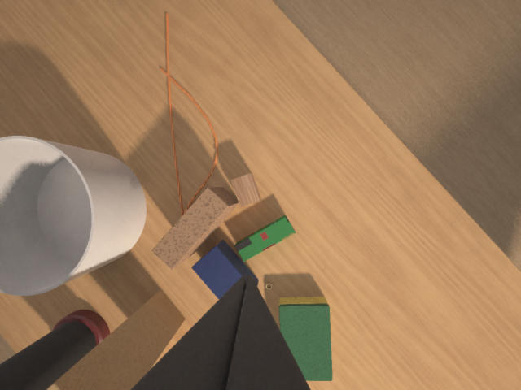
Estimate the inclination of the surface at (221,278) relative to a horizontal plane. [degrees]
About 0 deg
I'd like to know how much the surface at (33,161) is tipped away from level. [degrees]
About 89 deg
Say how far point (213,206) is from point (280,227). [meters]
About 0.108 meters
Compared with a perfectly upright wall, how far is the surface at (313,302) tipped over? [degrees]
About 4 deg
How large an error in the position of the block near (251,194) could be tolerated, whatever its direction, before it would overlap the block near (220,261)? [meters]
About 0.064 meters
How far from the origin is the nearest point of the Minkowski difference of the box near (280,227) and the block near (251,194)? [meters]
About 0.040 meters
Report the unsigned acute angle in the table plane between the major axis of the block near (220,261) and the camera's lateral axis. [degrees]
About 49 deg
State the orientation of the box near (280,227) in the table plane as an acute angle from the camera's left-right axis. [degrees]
About 30 deg
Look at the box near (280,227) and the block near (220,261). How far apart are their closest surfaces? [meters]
About 0.008 meters
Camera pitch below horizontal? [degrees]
About 86 deg
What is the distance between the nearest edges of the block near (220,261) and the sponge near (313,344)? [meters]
About 0.042 meters
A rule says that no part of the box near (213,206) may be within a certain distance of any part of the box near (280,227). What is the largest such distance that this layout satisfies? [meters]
About 0.039 meters
